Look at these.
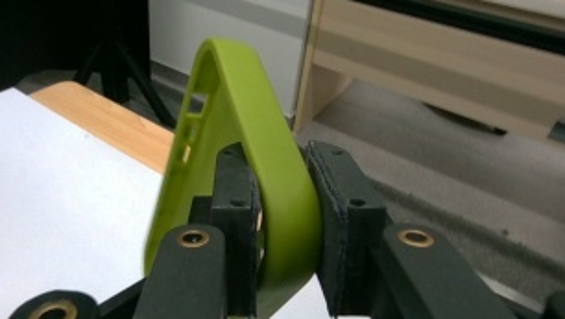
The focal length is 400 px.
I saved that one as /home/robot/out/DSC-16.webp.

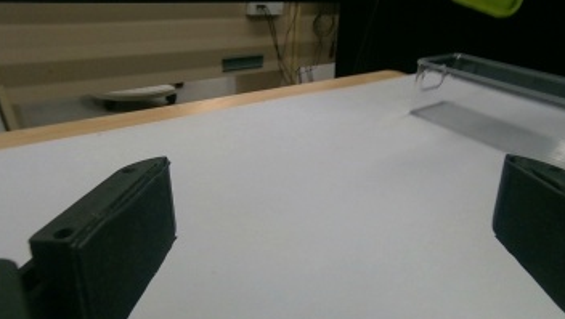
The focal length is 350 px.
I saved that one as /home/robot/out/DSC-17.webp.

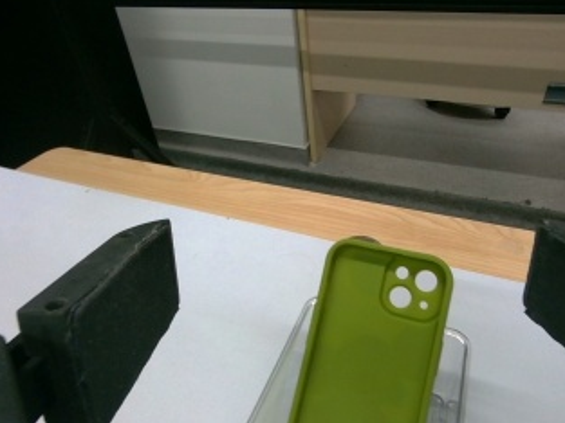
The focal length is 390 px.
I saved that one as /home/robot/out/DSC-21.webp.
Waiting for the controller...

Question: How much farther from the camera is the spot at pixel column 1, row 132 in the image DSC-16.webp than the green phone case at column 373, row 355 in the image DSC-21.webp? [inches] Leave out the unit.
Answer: 11.6

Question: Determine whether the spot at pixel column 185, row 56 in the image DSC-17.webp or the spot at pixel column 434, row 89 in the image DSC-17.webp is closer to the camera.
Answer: spot at pixel column 434, row 89 in the image DSC-17.webp

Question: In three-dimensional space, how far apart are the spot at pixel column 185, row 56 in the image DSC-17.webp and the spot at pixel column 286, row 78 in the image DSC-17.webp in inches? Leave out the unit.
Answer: 21.0

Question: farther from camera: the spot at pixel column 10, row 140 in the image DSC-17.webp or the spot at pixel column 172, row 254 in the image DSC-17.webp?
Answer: spot at pixel column 10, row 140 in the image DSC-17.webp

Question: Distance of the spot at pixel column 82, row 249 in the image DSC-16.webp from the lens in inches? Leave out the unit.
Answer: 15.5

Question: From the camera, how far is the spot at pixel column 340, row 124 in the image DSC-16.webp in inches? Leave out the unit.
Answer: 71.4

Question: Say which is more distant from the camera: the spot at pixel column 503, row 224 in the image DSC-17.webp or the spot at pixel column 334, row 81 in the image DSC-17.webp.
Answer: spot at pixel column 334, row 81 in the image DSC-17.webp

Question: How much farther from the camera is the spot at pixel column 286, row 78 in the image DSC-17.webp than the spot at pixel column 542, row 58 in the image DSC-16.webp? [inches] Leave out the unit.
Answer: 25.0

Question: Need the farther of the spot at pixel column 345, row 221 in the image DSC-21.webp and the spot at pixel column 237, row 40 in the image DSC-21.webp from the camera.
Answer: spot at pixel column 237, row 40 in the image DSC-21.webp

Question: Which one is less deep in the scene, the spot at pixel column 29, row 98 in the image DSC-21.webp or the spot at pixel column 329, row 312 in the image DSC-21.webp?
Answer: spot at pixel column 329, row 312 in the image DSC-21.webp

